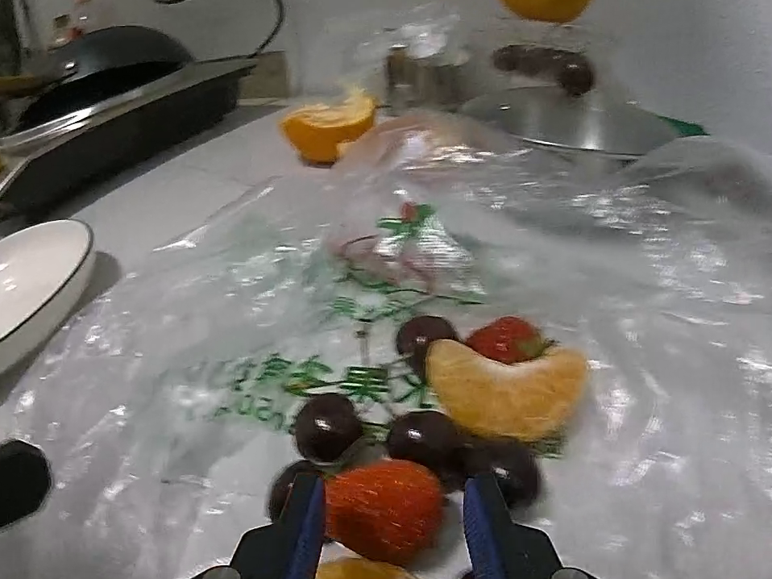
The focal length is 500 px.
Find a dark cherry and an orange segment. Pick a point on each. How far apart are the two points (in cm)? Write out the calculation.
Dark cherry: pixel (326, 426), depth ≈ 17.6 cm
Orange segment: pixel (528, 401), depth ≈ 17.6 cm
Difference across the image ≈ 7.3 cm
Depth difference = 17.6 - 17.6 = 0.0 cm
Total distance = √(difference across the image² + depth difference²) = √(7.3² + 0.0²) = 7.3 cm
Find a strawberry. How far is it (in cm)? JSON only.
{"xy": [384, 510], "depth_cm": 14.1}
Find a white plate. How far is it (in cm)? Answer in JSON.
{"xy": [22, 285], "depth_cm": 30.2}
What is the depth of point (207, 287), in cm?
22.1
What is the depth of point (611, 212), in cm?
17.5
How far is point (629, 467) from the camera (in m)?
0.166
